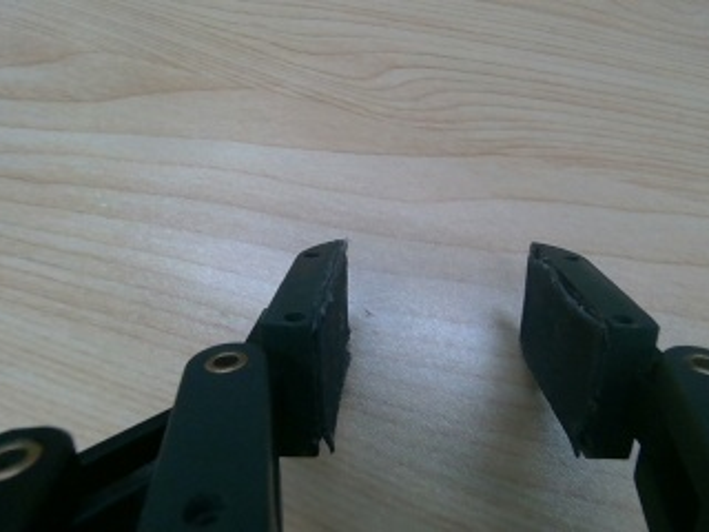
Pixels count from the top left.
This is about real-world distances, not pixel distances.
Pixel (160, 127) from pixel (320, 302), distance?
about 9.9 cm
From the camera, how far is pixel (160, 127)?
about 14.7 cm
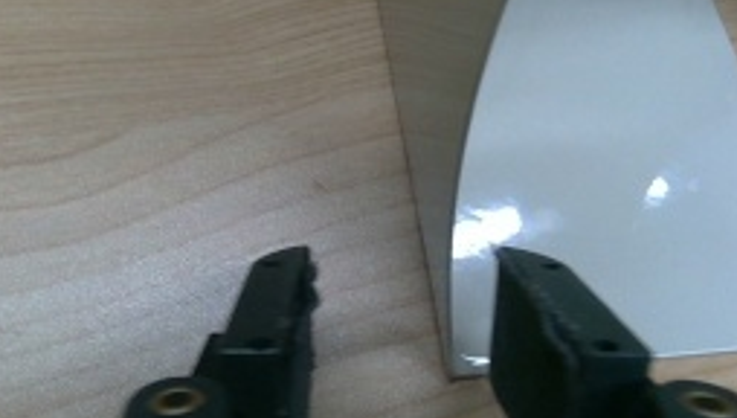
Pixel (564, 152) from pixel (44, 285), distance?
about 10.7 cm
From the camera, how far is pixel (15, 233)?
about 11.2 cm
